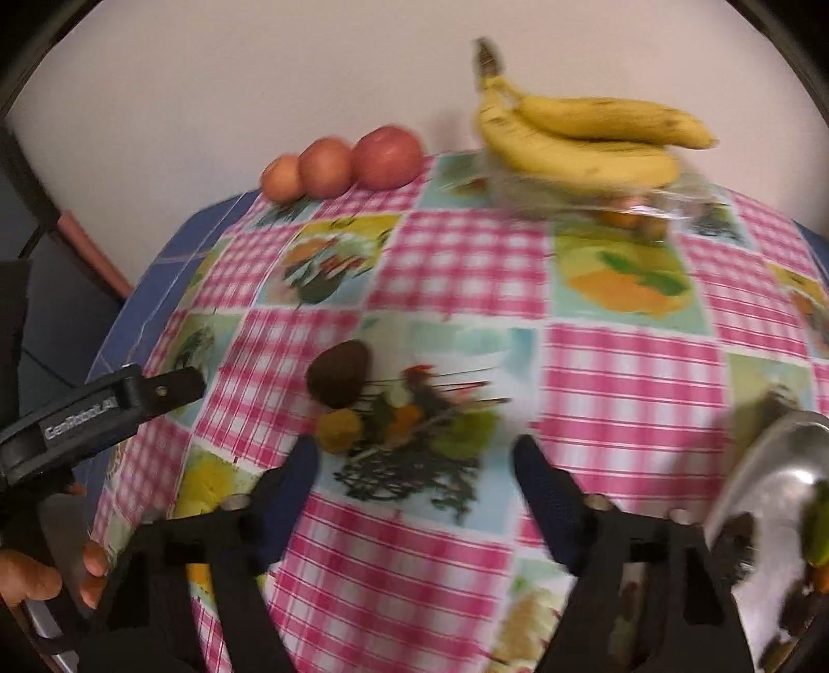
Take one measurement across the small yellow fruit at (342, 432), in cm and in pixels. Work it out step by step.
Actual span ≈ 2.3 cm
Edge pixels: (323, 414), (353, 443)
Span in the image = sqrt((353 - 323)^2 + (443 - 414)^2) = 42 px
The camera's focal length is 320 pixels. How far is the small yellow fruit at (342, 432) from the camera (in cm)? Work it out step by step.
Distance = focal length * actual span / span in the image = 320 * 2.3 / 42 = 17.5 cm
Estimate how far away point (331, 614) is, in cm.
12.7
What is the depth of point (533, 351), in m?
0.170
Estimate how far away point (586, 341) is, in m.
0.163
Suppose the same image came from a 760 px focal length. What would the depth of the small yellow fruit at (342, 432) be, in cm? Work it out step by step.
Distance = focal length * actual span / span in the image = 760 * 2.3 / 42 = 41.6 cm
